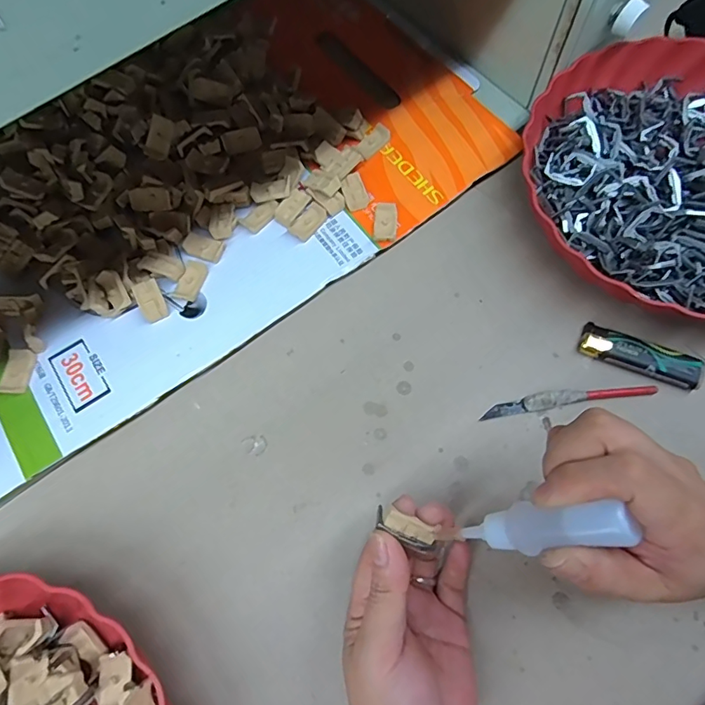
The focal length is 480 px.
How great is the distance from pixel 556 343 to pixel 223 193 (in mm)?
277

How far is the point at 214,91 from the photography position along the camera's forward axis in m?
0.403

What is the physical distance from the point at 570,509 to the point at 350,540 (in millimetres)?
157

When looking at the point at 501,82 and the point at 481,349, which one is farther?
the point at 501,82

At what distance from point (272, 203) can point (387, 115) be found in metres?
0.129

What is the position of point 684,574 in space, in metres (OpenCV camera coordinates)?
(0.138, 0.092, 0.199)

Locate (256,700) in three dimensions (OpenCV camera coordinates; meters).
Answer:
(-0.057, 0.205, 0.282)

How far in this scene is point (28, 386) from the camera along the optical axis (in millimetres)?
333

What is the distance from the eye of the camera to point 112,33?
156 mm

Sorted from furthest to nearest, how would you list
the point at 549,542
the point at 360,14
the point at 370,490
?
the point at 360,14, the point at 370,490, the point at 549,542

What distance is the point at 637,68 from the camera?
15.50 inches

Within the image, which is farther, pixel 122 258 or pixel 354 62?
pixel 354 62

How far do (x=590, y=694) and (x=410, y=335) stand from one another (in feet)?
0.795

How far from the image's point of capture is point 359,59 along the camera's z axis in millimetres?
434

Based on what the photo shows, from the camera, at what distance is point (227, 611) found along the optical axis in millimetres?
301

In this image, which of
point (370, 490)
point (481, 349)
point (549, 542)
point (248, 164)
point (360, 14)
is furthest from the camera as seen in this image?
point (360, 14)

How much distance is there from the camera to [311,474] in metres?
0.326

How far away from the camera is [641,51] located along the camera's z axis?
0.388 metres

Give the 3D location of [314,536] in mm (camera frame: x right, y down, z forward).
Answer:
(-25, 120, 311)

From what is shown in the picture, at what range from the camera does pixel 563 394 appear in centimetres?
33.0

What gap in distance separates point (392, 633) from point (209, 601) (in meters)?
0.131

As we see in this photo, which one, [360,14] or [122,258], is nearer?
[122,258]

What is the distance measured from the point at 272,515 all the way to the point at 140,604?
0.096 metres
